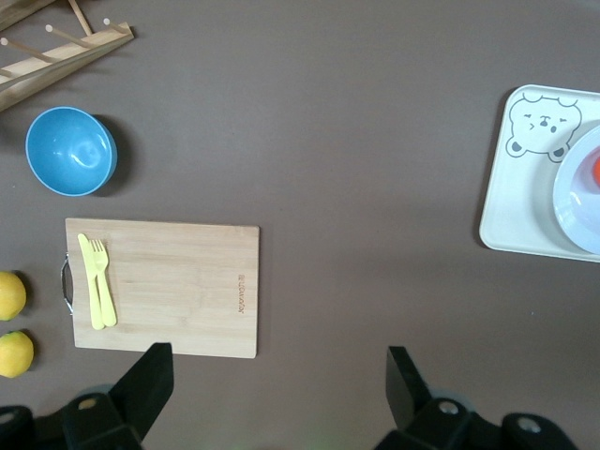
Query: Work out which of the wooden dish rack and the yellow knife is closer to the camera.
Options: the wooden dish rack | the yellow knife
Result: the wooden dish rack
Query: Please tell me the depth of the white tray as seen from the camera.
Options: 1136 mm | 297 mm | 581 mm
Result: 581 mm
